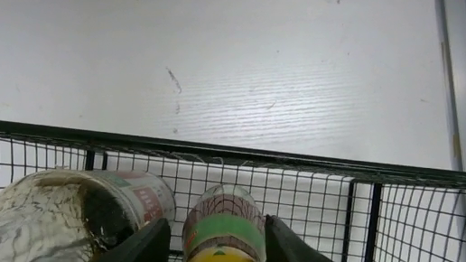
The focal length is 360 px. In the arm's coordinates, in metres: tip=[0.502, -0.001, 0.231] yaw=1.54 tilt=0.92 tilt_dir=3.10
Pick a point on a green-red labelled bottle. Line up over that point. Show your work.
Green-red labelled bottle: at (220, 261)
Going straight down, the gripper lands at: (217, 222)
Error right in the image ≈ 0.001 m
Error up in the image ≈ -0.011 m
Image right, in the arm's axes = (cos(yaw), sin(yaw)) = (cos(1.54), sin(1.54)) = (0.031, 1.000)
Image up, in the arm's axes = (-sin(yaw), cos(yaw)) = (-1.000, 0.031)
Move = error right × image right + error up × image up = 0.001 × (0.031, 1.000) + (-0.011) × (-1.000, 0.031) = (0.011, 0.001) m
New position = tip + move = (0.502, -0.001) + (0.011, 0.001) = (0.513, 0.000) m
Distance to move = √(0.011² + 0.001²) = 0.011 m
Lined up before the move (within 0.02 m)? 0.011 < 0.02, so yes
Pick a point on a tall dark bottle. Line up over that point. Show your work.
Tall dark bottle: at (74, 220)
Going straight down, the gripper lands at: (217, 222)
Error right in the image ≈ -0.051 m
Error up in the image ≈ 0.003 m
Image right, in the arm's axes = (cos(yaw), sin(yaw)) = (cos(1.54), sin(1.54)) = (0.031, 1.000)
Image up, in the arm's axes = (-sin(yaw), cos(yaw)) = (-1.000, 0.031)
Move = error right × image right + error up × image up = -0.051 × (0.031, 1.000) + 0.003 × (-1.000, 0.031) = (-0.005, -0.051) m
New position = tip + move = (0.502, -0.001) + (-0.005, -0.051) = (0.497, -0.052) m
Distance to move = √((-0.005)² + (-0.051)²) = 0.051 m
Lined up before the move (within 0.02 m)? 0.051 ≥ 0.02, so no
